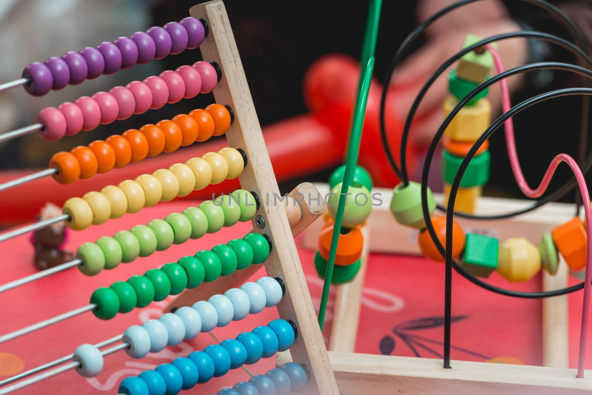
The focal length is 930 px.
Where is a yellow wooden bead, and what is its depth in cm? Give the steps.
Position in the image: (467, 119)
Endpoints: (444, 131), (491, 110)
Apparent span = √((491 − 444)² + (131 − 110)²) = 51 px
True span ≈ 2.4 cm
Depth = focal length × true span ÷ apparent span = 930 × 2.4 ÷ 51 = 43.8 cm
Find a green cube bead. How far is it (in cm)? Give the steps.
Position in the image: (471, 171)
Endpoints: (441, 167), (489, 170)
Apparent span = √((489 − 441)² + (170 − 167)²) = 48 px
True span ≈ 2.3 cm
Depth = focal length × true span ÷ apparent span = 930 × 2.3 ÷ 48 = 44.6 cm
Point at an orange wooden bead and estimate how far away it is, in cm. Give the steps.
Position in the image: (572, 243)
Endpoints: (567, 222), (578, 269)
Apparent span = √((578 − 567)² + (269 − 222)²) = 48 px
True span ≈ 2.2 cm
Depth = focal length × true span ÷ apparent span = 930 × 2.2 ÷ 48 = 42.6 cm
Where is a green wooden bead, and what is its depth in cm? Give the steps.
Position in the image: (410, 204)
Endpoints: (402, 182), (416, 228)
Apparent span = √((416 − 402)² + (228 − 182)²) = 48 px
True span ≈ 2.1 cm
Depth = focal length × true span ÷ apparent span = 930 × 2.1 ÷ 48 = 40.7 cm
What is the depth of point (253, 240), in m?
0.364
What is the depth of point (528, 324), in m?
0.438
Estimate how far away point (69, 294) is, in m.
0.448
